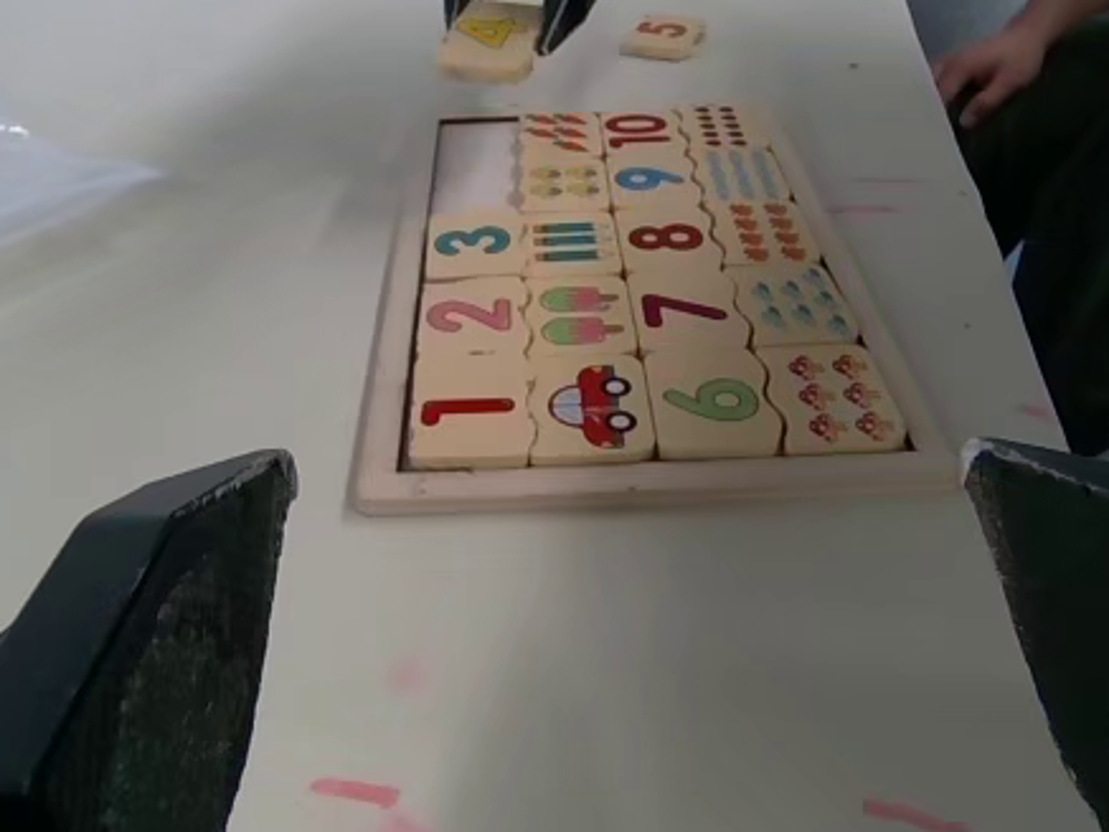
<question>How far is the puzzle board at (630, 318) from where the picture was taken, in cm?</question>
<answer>26 centimetres.</answer>
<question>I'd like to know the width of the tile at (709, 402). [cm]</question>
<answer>Looks like 3 centimetres.</answer>
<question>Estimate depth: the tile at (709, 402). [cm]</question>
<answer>The camera is 23 centimetres from the tile at (709, 402).</answer>
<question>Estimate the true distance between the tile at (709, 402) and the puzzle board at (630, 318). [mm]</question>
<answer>Around 37 millimetres.</answer>
